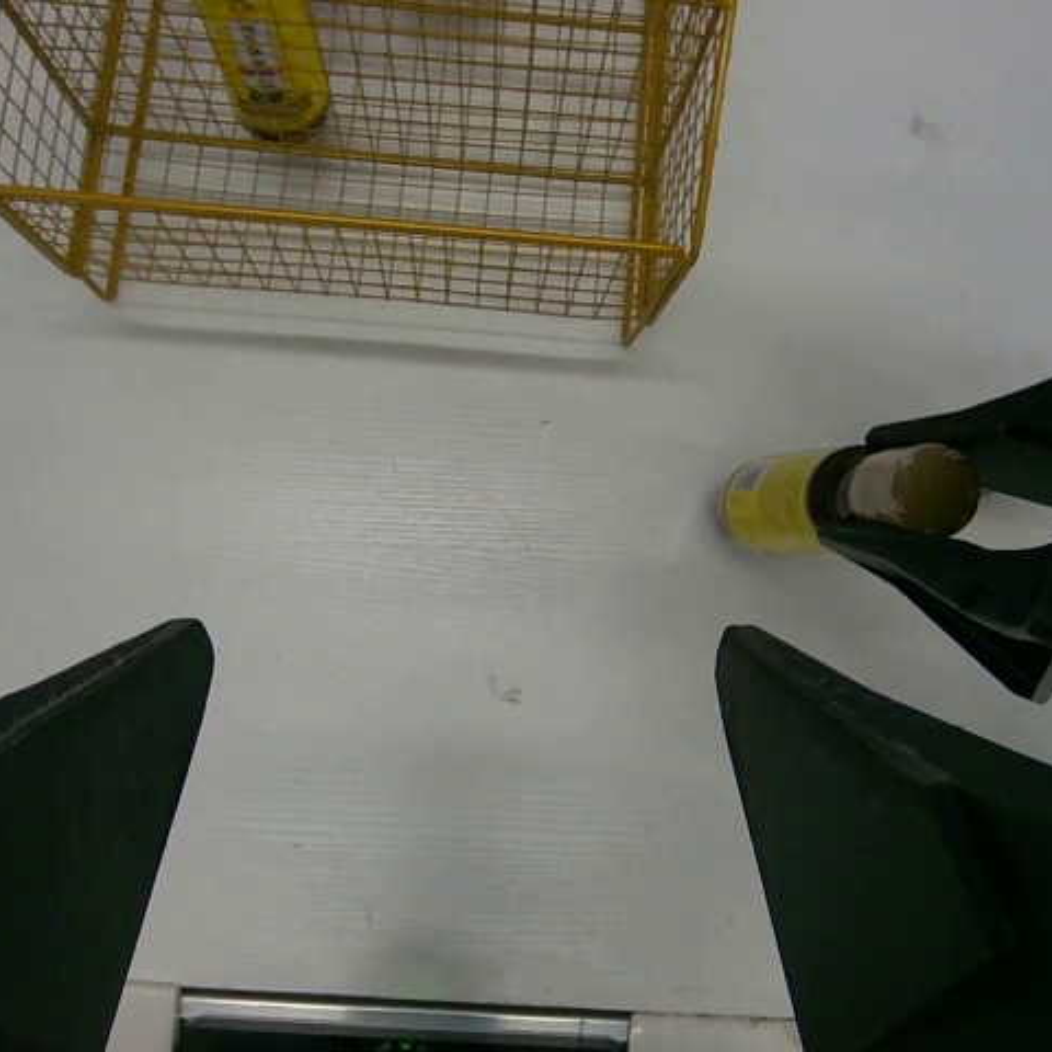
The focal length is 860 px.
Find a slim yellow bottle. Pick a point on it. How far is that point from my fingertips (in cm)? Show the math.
Where the fingertips would meet: pixel (463, 638), depth ≈ 14.9 cm
Slim yellow bottle: pixel (264, 38), depth ≈ 31.1 cm
Forward = object depth - fingertip depth = 31.1 - 14.9 = 16.2 cm
Right of the fingertips ≈ -7.9 cm
Down from the fingertips ≈ -20.1 cm
Distance = sqrt(forward^2 + right^2 + down^2) = sqrt(16.2^2 + (-7.9)^2 + (-20.1)^2) = 27.0 cm
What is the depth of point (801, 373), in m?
0.42
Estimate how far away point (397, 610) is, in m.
0.40
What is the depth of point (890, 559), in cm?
23.9
